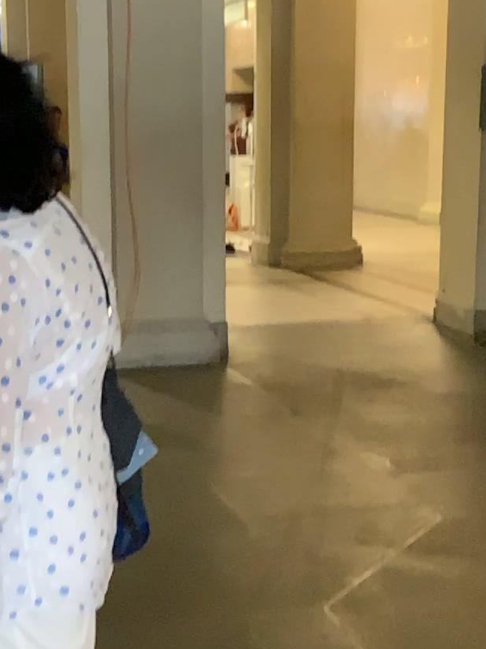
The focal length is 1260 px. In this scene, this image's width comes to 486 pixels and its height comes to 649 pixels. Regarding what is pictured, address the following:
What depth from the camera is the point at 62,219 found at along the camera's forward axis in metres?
1.89

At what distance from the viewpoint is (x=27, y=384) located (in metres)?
1.81

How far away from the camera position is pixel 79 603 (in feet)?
6.38

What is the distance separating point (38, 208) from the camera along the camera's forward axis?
185 centimetres
